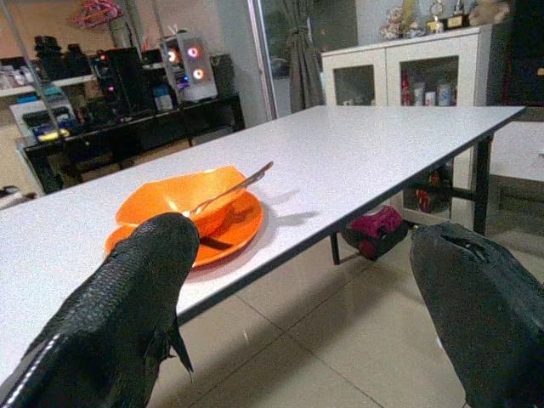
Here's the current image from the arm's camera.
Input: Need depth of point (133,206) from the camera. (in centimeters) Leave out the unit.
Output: 48.7
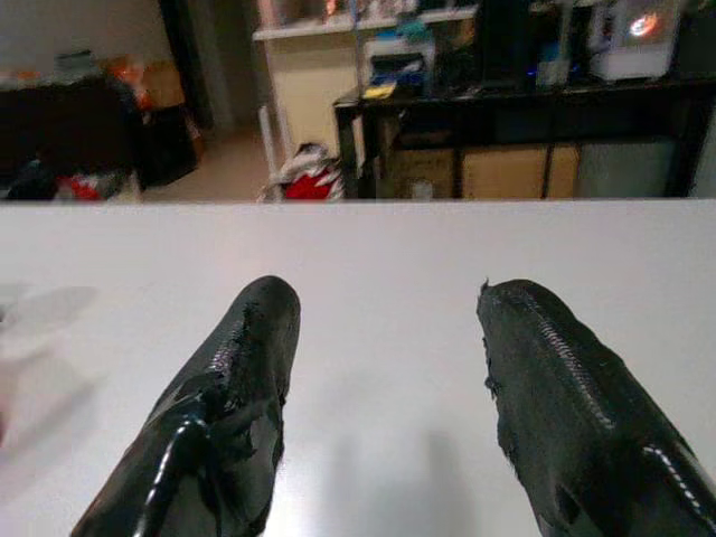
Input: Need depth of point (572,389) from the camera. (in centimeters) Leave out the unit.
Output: 6.4
